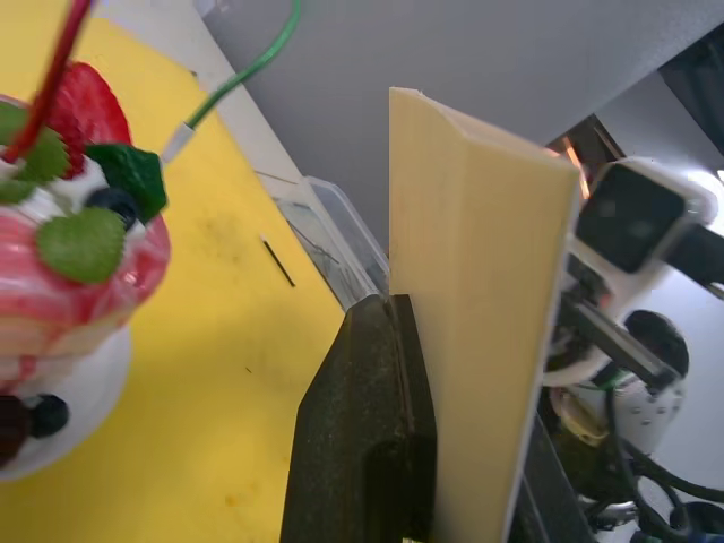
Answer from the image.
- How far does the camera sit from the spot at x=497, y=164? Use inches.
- About 2 inches.
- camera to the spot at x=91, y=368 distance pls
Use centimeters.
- About 16 centimeters.
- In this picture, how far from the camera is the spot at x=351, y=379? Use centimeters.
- About 6 centimeters.
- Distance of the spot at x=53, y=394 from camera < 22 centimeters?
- Yes.
